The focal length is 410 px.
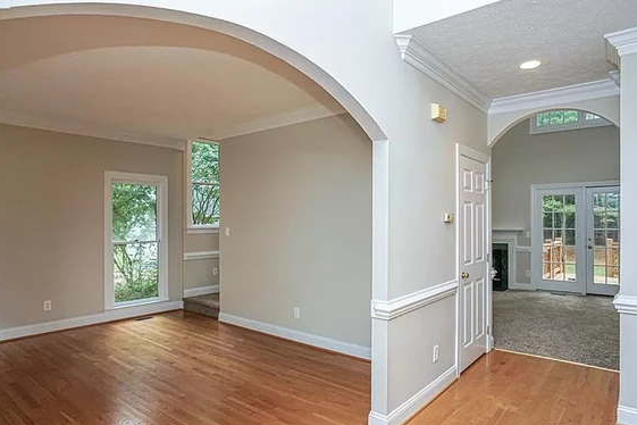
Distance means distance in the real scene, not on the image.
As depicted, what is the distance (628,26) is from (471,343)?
2732 millimetres

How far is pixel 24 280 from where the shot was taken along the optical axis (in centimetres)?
479

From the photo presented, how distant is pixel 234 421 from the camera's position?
2770mm

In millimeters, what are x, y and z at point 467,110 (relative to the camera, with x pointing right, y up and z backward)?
(1358, 926, -3782)

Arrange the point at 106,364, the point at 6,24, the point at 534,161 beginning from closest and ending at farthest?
the point at 6,24 < the point at 106,364 < the point at 534,161

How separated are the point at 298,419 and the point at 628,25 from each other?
325 cm

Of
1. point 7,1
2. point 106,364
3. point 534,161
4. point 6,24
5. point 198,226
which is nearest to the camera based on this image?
point 7,1

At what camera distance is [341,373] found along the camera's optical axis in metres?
3.63

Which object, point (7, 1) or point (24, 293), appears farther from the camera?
point (24, 293)

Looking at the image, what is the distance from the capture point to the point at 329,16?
227 cm

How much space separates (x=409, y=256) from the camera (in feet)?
9.42

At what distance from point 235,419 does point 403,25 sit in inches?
111

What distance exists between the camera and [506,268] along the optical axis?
8101 mm

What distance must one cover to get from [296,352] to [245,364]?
57cm

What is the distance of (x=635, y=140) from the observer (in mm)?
2700

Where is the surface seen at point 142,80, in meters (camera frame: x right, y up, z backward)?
(-1.48, 1.11, -3.50)

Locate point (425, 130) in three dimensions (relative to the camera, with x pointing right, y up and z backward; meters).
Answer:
(0.80, 0.61, -3.09)

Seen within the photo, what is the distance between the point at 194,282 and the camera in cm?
660

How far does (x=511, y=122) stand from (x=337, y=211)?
76.8 inches

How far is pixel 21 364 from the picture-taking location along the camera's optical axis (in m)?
3.89

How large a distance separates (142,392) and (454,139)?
3271 mm

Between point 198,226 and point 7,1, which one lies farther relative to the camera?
point 198,226

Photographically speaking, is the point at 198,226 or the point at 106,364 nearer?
the point at 106,364
